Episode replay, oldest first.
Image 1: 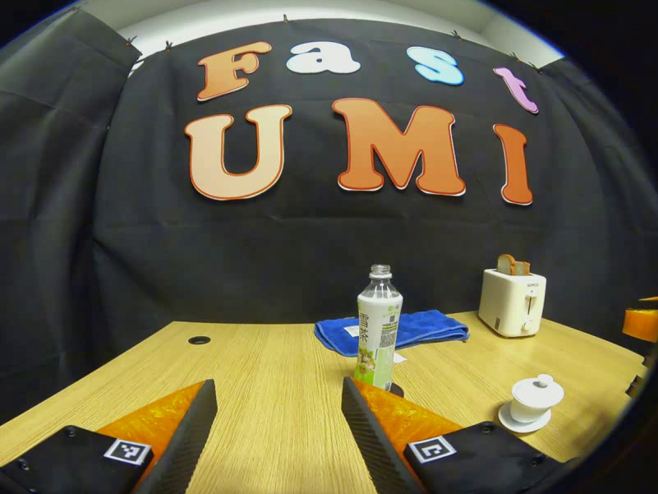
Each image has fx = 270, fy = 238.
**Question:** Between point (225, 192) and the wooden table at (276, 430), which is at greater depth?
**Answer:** Point (225, 192).

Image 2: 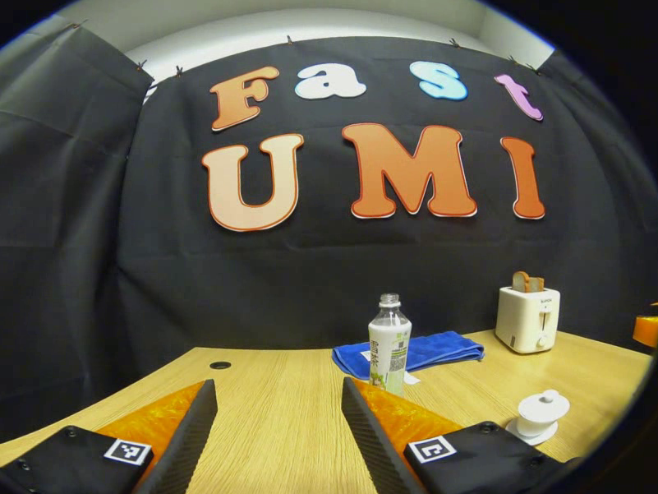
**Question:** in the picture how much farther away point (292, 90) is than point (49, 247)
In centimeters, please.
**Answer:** 37.2 cm.

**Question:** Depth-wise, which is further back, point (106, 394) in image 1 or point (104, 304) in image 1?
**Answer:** Point (104, 304) in image 1.

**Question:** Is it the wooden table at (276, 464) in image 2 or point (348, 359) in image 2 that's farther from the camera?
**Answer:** Point (348, 359) in image 2.

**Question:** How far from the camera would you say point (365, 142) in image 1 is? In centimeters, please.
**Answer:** 71.0 cm.

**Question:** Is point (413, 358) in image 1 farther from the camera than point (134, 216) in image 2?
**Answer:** No.

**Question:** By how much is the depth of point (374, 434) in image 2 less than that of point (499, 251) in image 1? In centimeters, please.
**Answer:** 70.5 cm.

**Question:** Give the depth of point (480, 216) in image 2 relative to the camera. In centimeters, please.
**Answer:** 74.9 cm.

